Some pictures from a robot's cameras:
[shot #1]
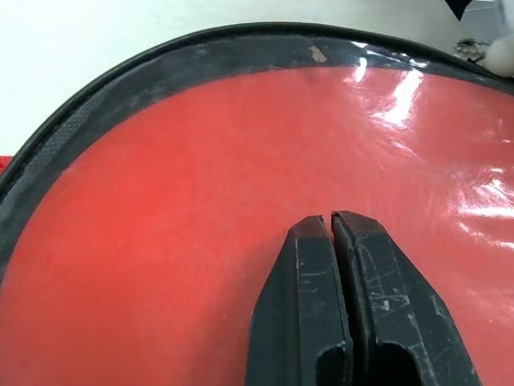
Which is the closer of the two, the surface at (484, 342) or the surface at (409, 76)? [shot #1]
the surface at (484, 342)

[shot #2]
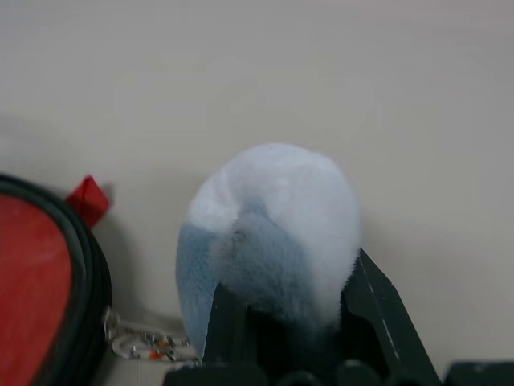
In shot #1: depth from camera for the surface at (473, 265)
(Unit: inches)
4.1 inches

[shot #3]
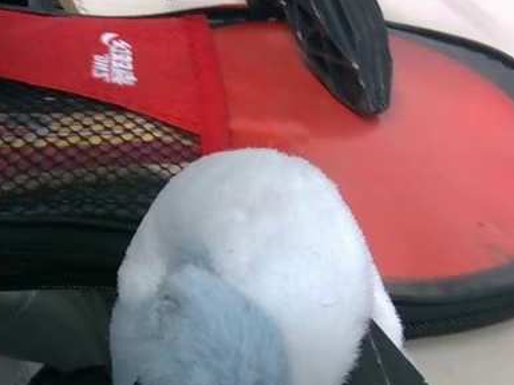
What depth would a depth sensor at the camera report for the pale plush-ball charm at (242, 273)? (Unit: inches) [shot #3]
2.6 inches

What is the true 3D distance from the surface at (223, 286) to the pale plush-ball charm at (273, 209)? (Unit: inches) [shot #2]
0.8 inches

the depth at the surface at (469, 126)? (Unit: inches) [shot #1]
5.1 inches

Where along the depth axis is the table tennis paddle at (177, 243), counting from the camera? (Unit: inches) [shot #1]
4.2 inches

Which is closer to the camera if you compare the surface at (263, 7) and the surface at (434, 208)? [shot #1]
the surface at (434, 208)

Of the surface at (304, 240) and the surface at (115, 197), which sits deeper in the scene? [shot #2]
the surface at (115, 197)

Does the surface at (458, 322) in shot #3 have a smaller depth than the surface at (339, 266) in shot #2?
no

